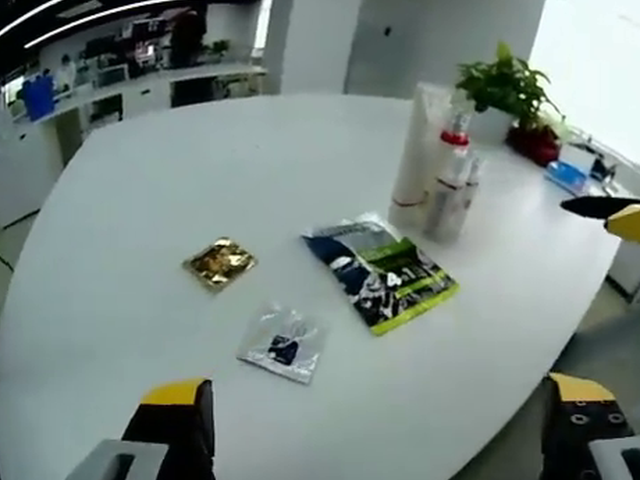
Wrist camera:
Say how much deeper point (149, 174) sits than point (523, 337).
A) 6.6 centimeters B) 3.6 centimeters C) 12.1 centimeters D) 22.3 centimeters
D)
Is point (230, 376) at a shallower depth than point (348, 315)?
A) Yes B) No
A)
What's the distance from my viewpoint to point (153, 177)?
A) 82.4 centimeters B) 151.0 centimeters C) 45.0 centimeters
C)
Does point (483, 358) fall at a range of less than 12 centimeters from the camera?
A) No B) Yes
A)
